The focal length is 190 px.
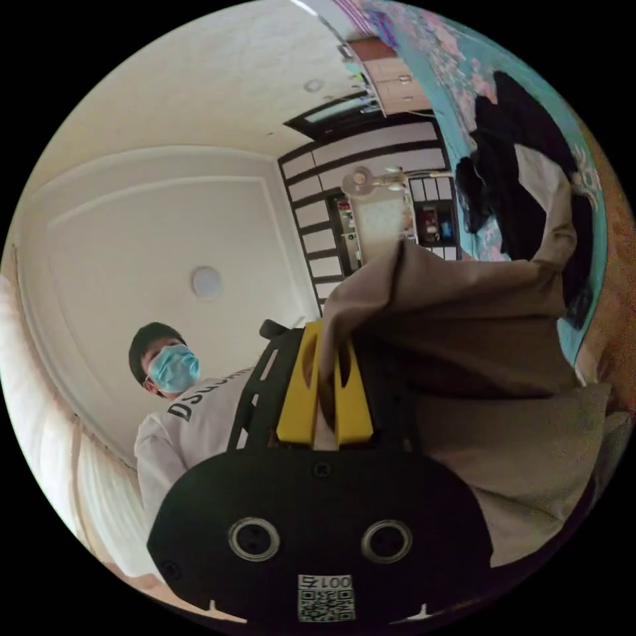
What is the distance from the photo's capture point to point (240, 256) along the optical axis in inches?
111.86

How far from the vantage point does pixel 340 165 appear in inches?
113.79

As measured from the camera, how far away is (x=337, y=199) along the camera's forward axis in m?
3.52

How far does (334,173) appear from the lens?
9.946 ft

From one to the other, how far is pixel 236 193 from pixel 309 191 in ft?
5.28

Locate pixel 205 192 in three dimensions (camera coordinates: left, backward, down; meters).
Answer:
(1.759, -2.106, -1.995)

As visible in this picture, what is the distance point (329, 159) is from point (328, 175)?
334mm

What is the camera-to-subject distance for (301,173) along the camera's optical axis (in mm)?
3281

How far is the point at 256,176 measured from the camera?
9.517ft

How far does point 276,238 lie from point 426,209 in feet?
9.85

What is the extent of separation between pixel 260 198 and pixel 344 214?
1831 millimetres

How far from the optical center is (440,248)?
2.96m

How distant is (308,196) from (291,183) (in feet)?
1.78

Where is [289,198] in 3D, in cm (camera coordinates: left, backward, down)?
(69.9, -371.2, -287.6)

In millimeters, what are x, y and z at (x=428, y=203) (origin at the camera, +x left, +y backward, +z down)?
(-1992, -2666, -2195)

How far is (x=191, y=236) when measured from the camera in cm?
206.6

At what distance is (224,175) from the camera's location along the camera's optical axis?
2.32 metres

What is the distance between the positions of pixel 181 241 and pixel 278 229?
2070 mm
